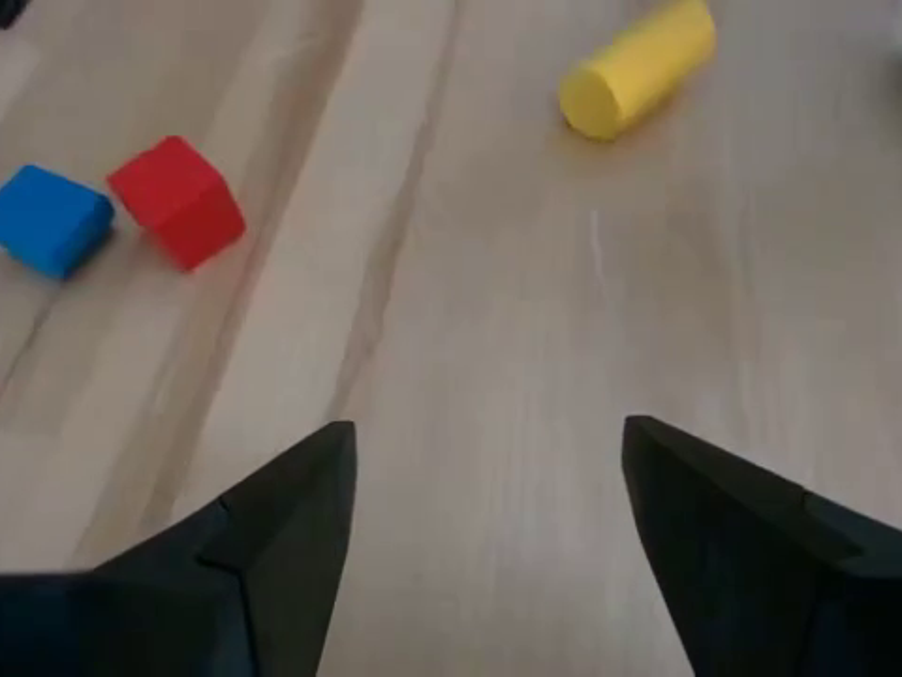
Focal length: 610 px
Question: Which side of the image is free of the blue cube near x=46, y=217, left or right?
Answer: right

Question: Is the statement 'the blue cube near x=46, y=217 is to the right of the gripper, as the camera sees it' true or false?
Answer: false

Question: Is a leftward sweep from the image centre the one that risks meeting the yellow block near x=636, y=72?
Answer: no

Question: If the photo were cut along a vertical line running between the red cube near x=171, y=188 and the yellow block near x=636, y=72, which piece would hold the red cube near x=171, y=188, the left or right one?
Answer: left

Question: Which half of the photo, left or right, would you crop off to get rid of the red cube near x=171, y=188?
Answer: left

